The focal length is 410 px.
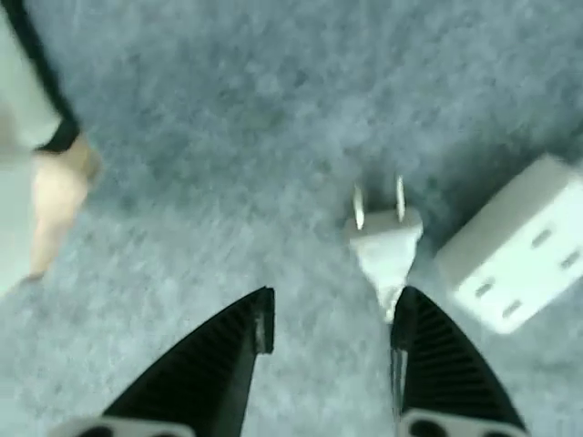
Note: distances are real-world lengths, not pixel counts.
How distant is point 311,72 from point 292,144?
0.074ft

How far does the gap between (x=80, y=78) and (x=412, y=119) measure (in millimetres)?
101

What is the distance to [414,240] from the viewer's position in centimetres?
14.1

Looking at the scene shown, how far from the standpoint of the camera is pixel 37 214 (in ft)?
0.468

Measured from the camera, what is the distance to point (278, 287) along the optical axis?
0.503 feet

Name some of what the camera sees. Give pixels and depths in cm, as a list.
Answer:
- white plug (382,239): 14.1 cm

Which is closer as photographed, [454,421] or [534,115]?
[454,421]

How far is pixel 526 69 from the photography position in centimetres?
12.0

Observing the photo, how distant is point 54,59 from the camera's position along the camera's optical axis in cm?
12.2

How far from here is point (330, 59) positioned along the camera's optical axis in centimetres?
12.0

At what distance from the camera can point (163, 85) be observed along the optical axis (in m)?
0.125

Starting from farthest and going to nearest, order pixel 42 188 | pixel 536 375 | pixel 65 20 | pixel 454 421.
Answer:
pixel 536 375, pixel 42 188, pixel 65 20, pixel 454 421

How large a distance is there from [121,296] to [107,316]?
0.040ft

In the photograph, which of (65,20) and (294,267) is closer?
(65,20)

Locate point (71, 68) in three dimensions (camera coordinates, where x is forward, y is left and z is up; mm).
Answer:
(123, 69, 45)

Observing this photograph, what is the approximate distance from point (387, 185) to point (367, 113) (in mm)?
25

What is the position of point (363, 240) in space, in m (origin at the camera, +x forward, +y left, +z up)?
(0.142, -0.021, -0.008)

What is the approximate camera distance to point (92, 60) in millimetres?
122
